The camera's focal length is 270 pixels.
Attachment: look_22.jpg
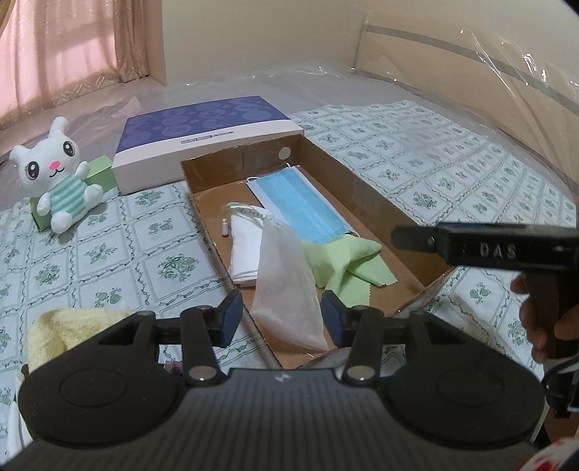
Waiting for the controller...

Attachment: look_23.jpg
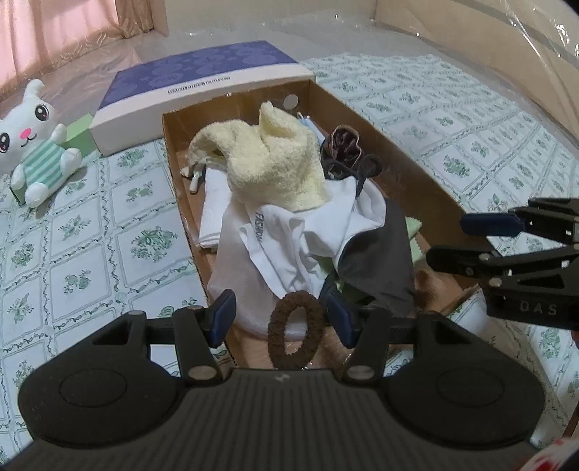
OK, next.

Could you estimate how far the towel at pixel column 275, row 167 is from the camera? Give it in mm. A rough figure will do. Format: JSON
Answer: {"answer_mm": 192}
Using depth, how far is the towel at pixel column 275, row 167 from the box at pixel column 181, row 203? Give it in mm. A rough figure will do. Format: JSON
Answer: {"answer_mm": 82}
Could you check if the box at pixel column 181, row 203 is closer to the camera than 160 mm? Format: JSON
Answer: {"answer": false}
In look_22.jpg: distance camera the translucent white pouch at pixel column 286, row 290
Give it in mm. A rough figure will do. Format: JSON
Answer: {"answer_mm": 238}
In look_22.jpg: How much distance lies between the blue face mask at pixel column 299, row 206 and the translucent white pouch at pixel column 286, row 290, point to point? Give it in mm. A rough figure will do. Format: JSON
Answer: {"answer_mm": 181}
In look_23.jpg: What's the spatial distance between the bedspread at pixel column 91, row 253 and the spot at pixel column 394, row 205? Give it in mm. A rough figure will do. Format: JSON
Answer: {"answer_mm": 320}
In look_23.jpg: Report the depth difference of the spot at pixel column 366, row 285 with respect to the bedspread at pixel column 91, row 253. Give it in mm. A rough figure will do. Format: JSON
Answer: {"answer_mm": -47}
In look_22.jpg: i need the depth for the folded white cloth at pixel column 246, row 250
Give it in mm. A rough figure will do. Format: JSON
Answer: {"answer_mm": 301}
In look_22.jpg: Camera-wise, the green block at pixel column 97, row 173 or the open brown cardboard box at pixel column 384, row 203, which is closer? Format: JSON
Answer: {"answer": "open brown cardboard box"}
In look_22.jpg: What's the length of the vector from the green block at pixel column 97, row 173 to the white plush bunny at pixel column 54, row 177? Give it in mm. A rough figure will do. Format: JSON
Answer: {"answer_mm": 102}
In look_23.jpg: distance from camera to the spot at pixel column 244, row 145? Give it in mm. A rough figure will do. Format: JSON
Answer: {"answer_mm": 216}
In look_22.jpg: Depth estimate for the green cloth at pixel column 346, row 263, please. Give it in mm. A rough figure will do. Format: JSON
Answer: {"answer_mm": 264}
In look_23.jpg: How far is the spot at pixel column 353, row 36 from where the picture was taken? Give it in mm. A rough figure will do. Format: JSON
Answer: {"answer_mm": 791}
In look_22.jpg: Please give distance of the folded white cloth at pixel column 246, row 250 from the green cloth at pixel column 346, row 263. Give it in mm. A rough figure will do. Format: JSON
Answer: {"answer_mm": 111}
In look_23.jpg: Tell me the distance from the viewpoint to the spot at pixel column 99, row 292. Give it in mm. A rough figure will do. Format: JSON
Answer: {"answer_mm": 214}
